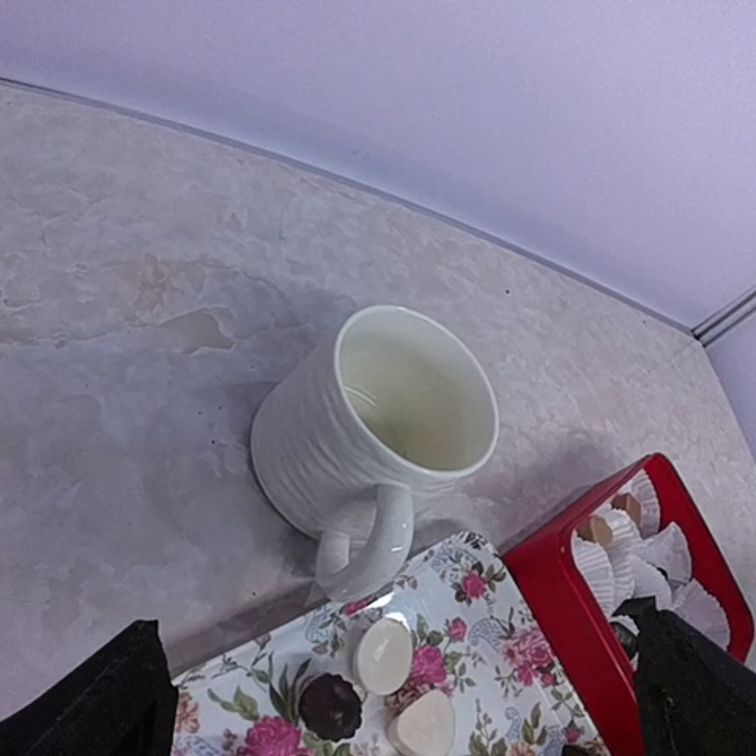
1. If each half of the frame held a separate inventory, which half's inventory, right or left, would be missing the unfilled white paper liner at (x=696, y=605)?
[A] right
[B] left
[B] left
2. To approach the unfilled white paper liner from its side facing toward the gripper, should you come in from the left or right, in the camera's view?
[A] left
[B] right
[A] left
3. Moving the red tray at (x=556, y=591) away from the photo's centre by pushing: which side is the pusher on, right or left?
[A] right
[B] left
[B] left
